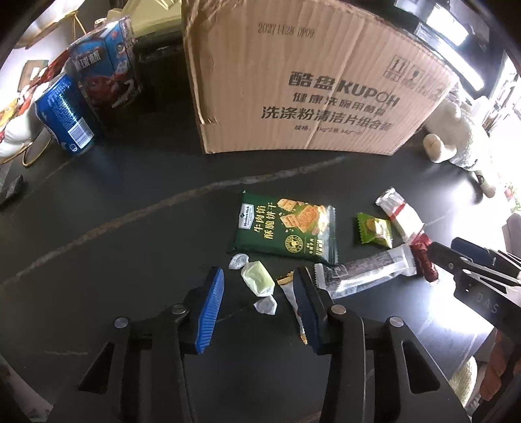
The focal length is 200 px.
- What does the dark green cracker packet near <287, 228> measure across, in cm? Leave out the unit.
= 4.7
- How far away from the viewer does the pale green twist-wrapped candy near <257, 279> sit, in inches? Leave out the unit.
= 5.6
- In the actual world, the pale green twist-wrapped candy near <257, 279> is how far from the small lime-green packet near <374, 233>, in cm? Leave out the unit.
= 11.1
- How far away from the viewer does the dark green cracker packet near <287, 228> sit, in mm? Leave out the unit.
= 156
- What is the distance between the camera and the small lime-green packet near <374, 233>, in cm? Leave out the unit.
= 15.8
